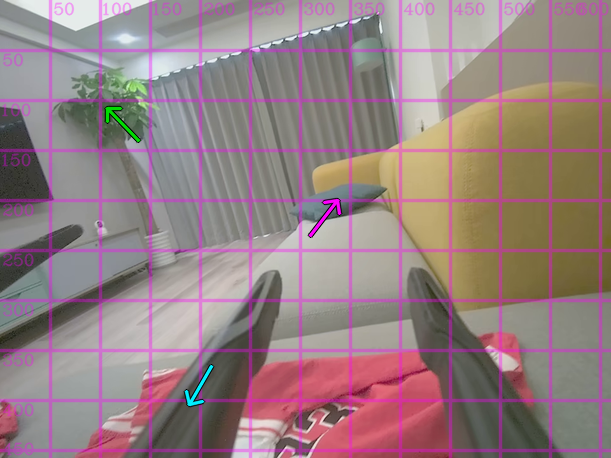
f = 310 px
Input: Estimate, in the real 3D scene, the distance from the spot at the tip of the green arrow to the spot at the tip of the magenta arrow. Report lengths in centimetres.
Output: Around 262 centimeters.
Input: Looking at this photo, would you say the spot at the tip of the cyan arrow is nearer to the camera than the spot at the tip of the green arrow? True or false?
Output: True.
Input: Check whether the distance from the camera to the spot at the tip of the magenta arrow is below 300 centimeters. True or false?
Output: True.
